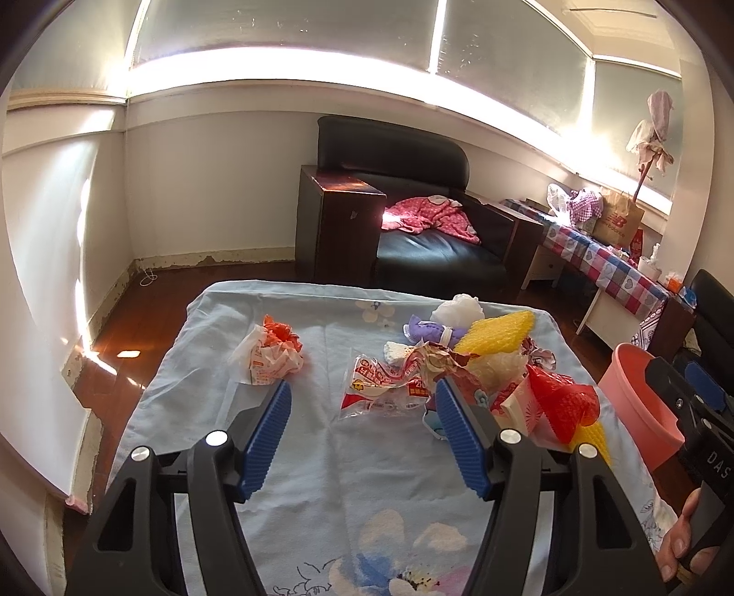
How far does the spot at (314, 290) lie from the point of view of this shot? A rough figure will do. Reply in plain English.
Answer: Close to 14 in.
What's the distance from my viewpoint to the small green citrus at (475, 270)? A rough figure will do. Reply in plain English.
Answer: I don't see any small green citrus in this image.
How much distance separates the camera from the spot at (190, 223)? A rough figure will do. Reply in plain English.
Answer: Its depth is about 46 in.
